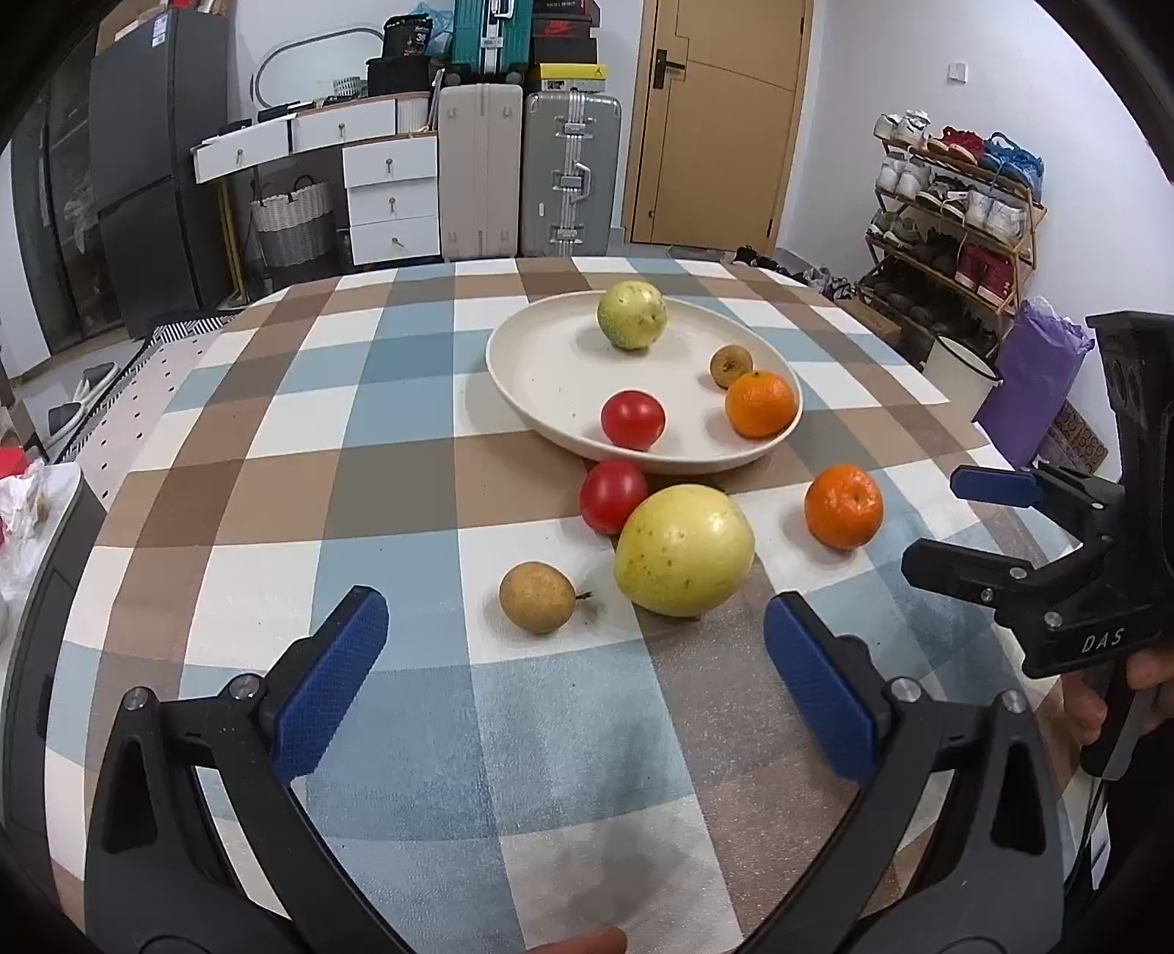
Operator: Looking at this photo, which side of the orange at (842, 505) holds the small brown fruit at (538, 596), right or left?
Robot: left
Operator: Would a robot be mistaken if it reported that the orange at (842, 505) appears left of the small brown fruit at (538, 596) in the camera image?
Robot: yes
